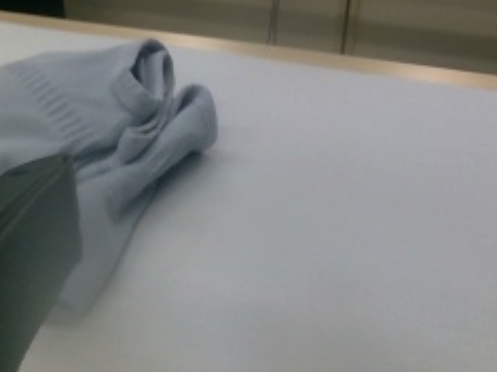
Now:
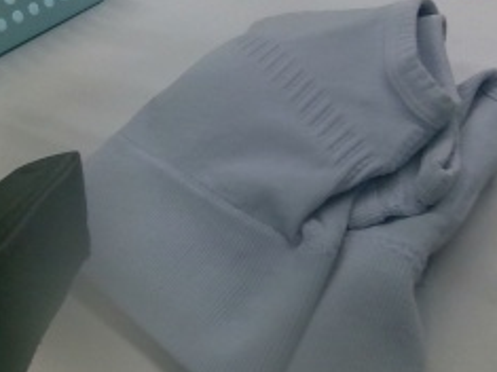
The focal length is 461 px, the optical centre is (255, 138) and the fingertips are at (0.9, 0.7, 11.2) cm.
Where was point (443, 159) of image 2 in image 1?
[137, 130]
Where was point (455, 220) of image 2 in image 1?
[148, 171]
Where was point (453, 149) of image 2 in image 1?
[153, 128]
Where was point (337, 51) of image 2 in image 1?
[79, 71]
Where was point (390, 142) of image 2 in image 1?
[107, 125]
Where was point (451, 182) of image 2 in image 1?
[143, 144]
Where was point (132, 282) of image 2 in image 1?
out of view
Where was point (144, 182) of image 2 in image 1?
out of view
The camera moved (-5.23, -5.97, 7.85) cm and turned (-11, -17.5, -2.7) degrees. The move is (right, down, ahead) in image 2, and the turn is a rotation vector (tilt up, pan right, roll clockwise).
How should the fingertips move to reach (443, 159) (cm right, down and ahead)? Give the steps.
Same point in image 1: (137, 130)
Lens distortion: small
With the camera's turn undone = (137, 130) rotated by (11, 17.5, 2.7) degrees = (282, 39)
Shift in x = 282 - 443 = -161 px
Pixels from centre = 282 - 255 = 27 px
Depth = (focal length * move right - pixels from centre * move ahead) / shift = (461 * (-5.23) - 27 * 7.85) / (-161) = (-2411.03 - 211.95) / (-161) = -2622.98 / (-161) = 16.3 cm
Right of the camera = (x - centre x) * depth / focal length = (443 - 255) * 16.3 / 461 = 6.6 cm
Down from the camera = (y - centre y) * depth / focal length = (159 - 138) * 16.3 / 461 = 0.7 cm
Offset = (right, down, depth) - fingertips = (6.6, 0.7, 16.3) - (0.9, 0.7, 11.2) = (5.7, 0.0, 5.1) cm
Between the fingers? no
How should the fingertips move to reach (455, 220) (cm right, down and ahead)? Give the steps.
Same point in image 1: (148, 171)
Lens distortion: small
With the camera's turn undone = (148, 171) rotated by (11, 17.5, 2.7) degrees = (292, 80)
Shift in x = 292 - 455 = -163 px
Pixels from centre = 292 - 255 = 37 px
Depth = (focal length * move right - pixels from centre * move ahead) / shift = (461 * (-5.23) - 37 * 7.85) / (-163) = (-2411.03 - 290.45) / (-163) = -2701.48 / (-163) = 16.6 cm
Right of the camera = (x - centre x) * depth / focal length = (455 - 255) * 16.6 / 461 = 7.2 cm
Down from the camera = (y - centre y) * depth / focal length = (220 - 138) * 16.6 / 461 = 3.0 cm
Offset = (right, down, depth) - fingertips = (7.2, 3.0, 16.6) - (0.9, 0.7, 11.2) = (6.3, 2.3, 5.4) cm
Between the fingers? no
